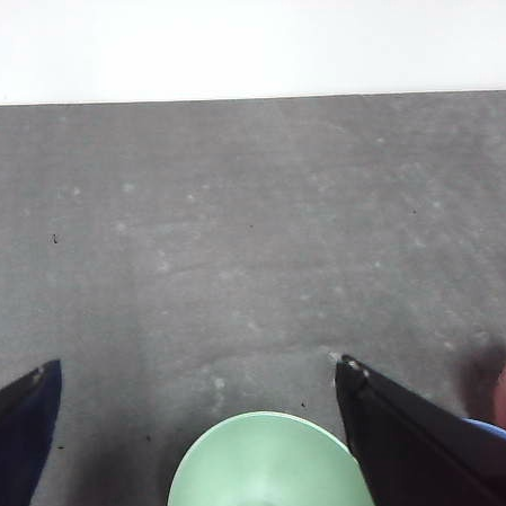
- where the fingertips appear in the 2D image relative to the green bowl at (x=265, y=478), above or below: Above.
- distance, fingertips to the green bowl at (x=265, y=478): 32.0 cm.
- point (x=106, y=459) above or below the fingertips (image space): Below.
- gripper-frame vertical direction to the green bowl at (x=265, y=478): Down.
